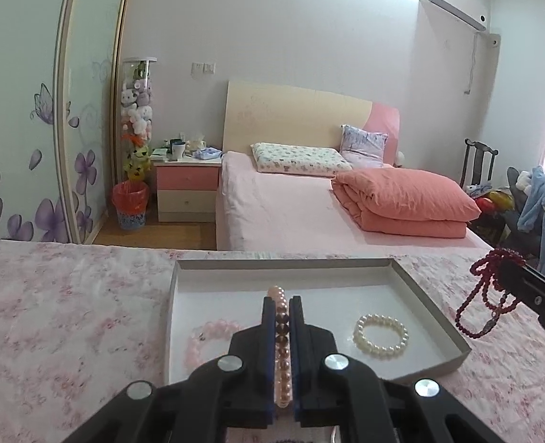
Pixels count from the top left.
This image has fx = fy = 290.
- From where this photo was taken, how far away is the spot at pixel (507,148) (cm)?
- 213 cm
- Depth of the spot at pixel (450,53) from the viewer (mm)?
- 2159 mm
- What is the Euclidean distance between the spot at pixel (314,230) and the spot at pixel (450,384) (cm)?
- 101 cm
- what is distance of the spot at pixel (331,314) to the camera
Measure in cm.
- 35 cm
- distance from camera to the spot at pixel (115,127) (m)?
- 1.91 m
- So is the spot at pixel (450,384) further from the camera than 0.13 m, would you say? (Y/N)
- Y
